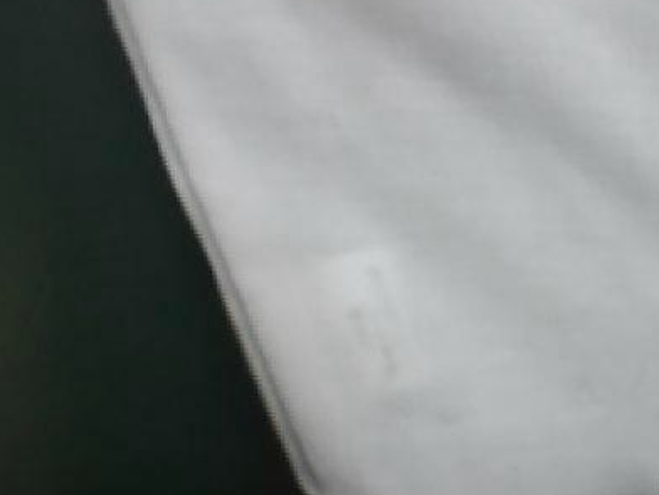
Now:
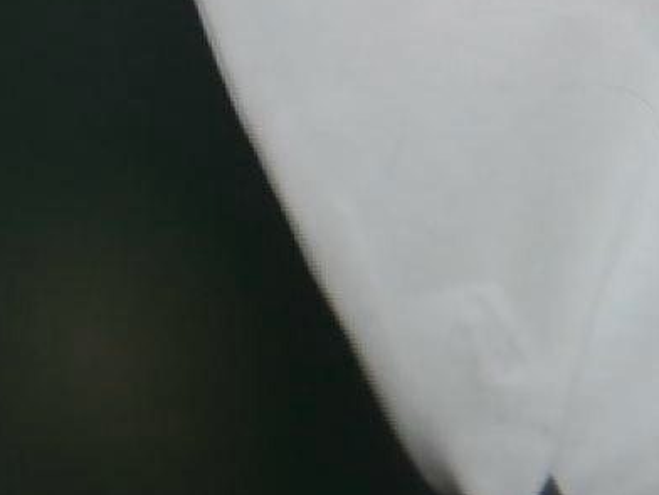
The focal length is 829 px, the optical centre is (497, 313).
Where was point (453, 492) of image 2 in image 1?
on the gripper
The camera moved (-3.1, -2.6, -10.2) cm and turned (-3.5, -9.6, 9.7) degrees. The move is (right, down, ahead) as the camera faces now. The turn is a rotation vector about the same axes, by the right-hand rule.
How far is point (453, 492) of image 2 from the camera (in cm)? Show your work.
Same point in image 1: it moves with the camera, so can't triangulate
Estimated depth ≈ 10.7 cm
